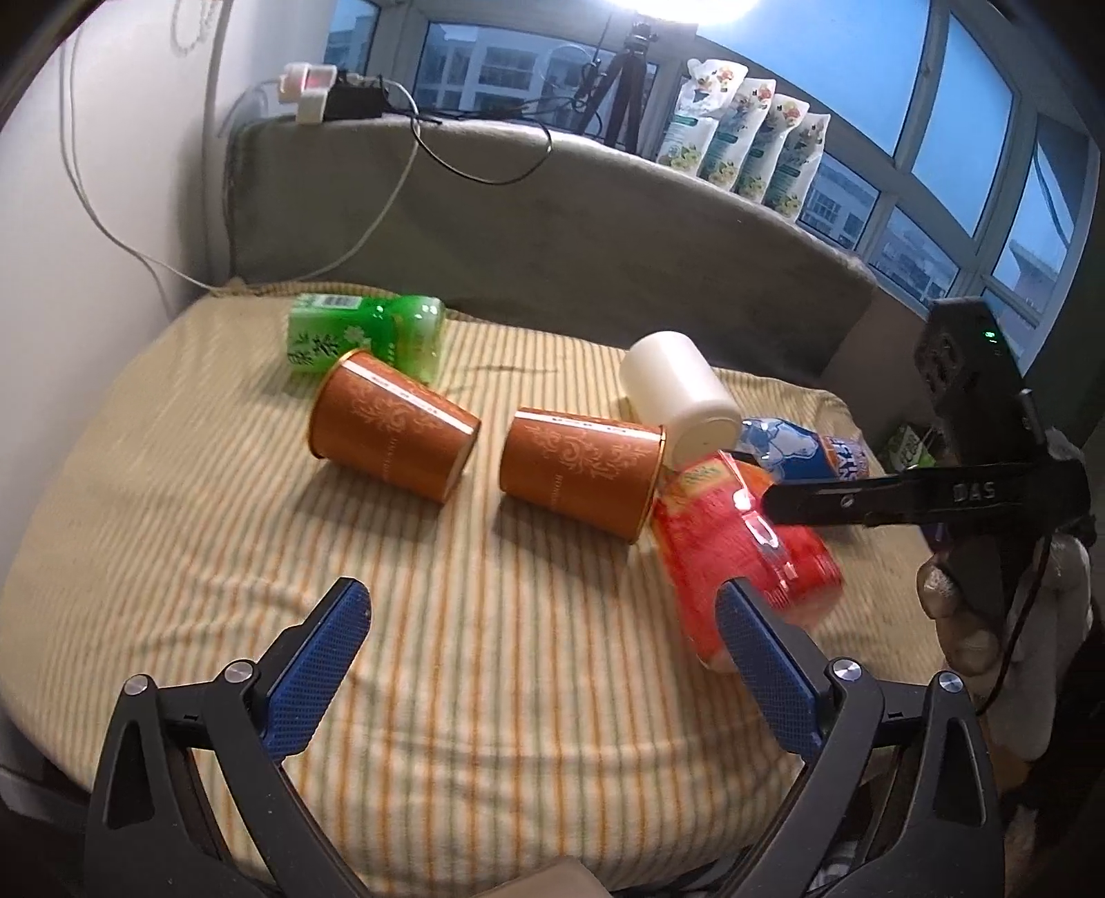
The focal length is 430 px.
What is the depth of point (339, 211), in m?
0.344
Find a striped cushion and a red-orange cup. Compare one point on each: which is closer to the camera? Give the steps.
Striped cushion: at (523, 709), depth ≈ 16.3 cm
Red-orange cup: at (378, 422), depth ≈ 20.0 cm
Compare the depths: 16.3 < 20.0
Closer: striped cushion
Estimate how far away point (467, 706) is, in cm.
15.9
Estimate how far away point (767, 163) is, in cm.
44.6
